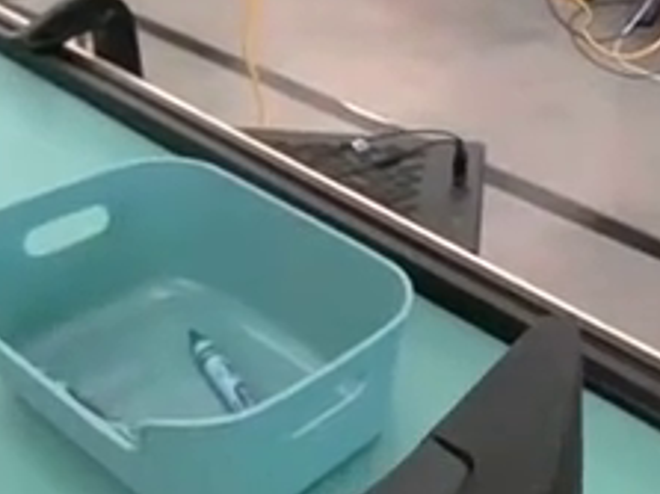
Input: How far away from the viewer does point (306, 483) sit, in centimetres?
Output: I'd say 33.9cm.
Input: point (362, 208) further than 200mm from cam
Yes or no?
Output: Yes
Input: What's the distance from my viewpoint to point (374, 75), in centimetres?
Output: 259.8cm, roughly.
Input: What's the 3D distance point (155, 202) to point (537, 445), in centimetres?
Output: My estimate is 36.4cm.
